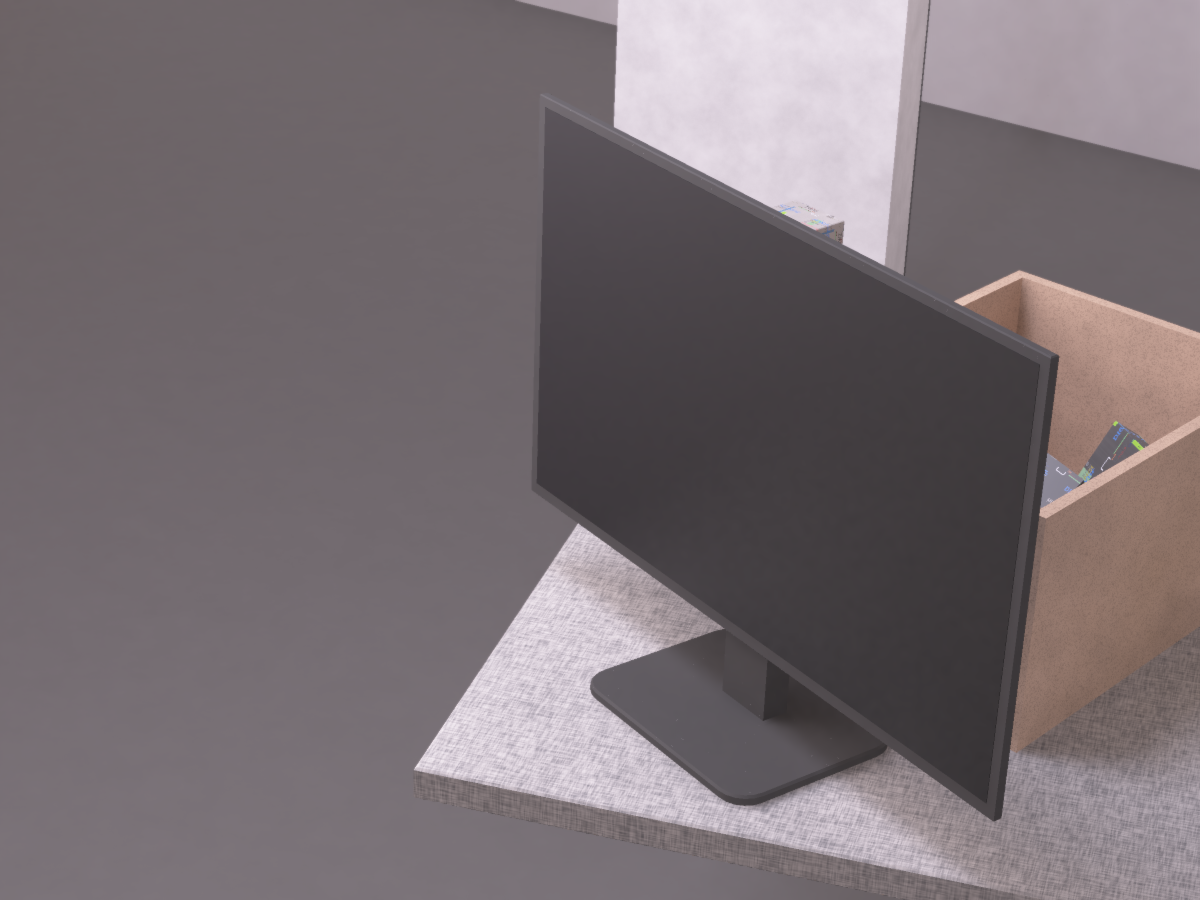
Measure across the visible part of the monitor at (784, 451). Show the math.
Physical size: about 46.5 cm
Edges: (762, 802), (799, 222)
Size in the image = sqrt((799 - 762)^2 + (802 - 222)^2) = 581 px
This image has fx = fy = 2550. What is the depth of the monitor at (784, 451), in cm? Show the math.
Distance = focal length * physical size / size in the image = 2550 * 46.5 / 581 = 204.1 cm
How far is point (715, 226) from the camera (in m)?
1.977
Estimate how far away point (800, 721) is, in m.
2.109
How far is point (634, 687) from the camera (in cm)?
214.8
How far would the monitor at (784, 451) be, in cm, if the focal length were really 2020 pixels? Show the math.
Distance = focal length * physical size / size in the image = 2020 * 46.5 / 581 = 161.7 cm
